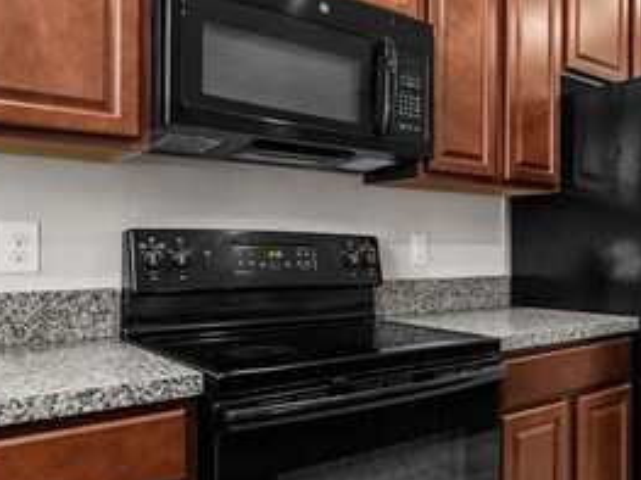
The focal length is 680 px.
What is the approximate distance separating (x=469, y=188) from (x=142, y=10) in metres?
1.23

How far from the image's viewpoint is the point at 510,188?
241cm

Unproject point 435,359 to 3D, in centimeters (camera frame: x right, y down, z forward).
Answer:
(28, 29, 161)

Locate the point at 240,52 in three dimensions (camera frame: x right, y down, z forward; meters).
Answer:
(-0.17, -0.44, 1.70)

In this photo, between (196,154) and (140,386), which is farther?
(196,154)

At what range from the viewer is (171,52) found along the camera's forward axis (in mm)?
1618

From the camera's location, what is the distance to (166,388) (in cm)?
135

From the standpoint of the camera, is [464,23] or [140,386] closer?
[140,386]

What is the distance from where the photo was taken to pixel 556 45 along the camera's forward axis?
2.43 m

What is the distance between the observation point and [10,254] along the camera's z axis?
72.6 inches

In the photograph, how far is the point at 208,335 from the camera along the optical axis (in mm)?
1920

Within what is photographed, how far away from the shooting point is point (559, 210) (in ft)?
8.25

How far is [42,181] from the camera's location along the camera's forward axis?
1.90 metres

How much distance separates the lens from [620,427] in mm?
2170

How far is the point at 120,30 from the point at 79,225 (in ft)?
1.77

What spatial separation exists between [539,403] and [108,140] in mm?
1353

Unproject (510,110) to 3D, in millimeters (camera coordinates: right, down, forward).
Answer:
(674, -454, 2302)

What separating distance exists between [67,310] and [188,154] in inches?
19.2

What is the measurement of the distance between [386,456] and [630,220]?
1.26 meters

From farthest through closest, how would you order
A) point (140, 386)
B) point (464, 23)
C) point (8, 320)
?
1. point (464, 23)
2. point (8, 320)
3. point (140, 386)

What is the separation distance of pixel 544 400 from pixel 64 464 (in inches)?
51.2

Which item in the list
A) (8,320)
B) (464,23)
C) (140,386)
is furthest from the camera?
(464,23)

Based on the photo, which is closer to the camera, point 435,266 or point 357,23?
point 357,23
